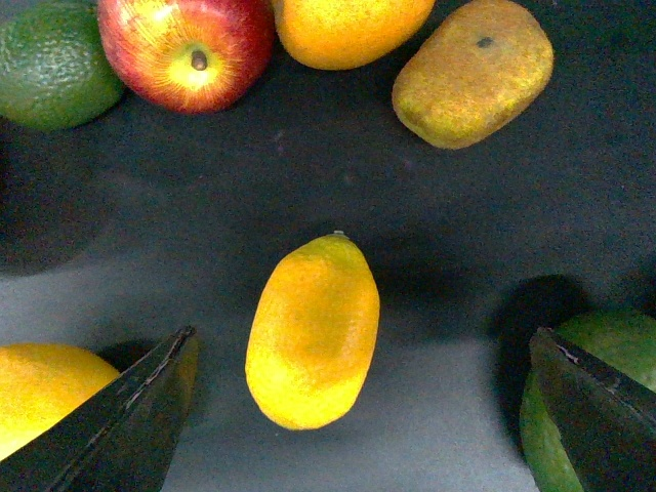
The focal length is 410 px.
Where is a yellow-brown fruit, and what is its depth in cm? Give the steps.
Location: (470, 71)
Edges: (430, 34), (518, 115)
Apparent size = sqrt((518 - 430)^2 + (115 - 34)^2) = 120 px
Physical size ≈ 5.4 cm
Depth = focal length * physical size / apparent size = 410 * 5.4 / 120 = 18.4 cm
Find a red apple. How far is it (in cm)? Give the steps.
Location: (187, 51)
Edges: (106, 56), (271, 56)
Apparent size = 271 - 106 = 165 px
Physical size ≈ 7.5 cm
Depth = focal length * physical size / apparent size = 410 * 7.5 / 165 = 18.6 cm
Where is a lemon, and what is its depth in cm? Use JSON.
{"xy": [314, 329], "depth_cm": 15.6}
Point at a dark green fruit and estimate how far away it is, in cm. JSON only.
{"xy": [57, 62], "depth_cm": 19.9}
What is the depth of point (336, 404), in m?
0.16
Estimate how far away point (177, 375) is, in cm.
8.7
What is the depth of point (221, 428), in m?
0.20
